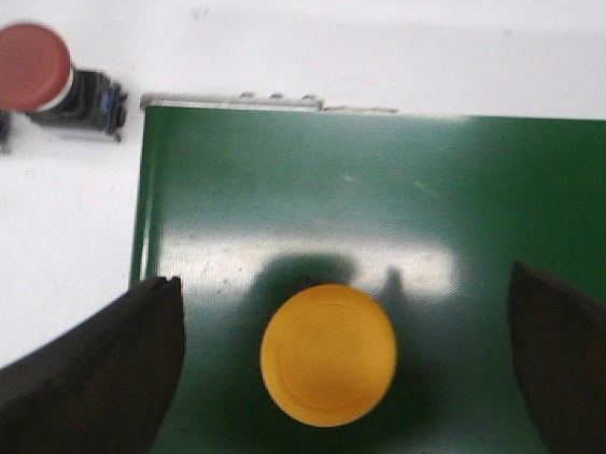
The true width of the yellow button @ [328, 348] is 0.038 meters.
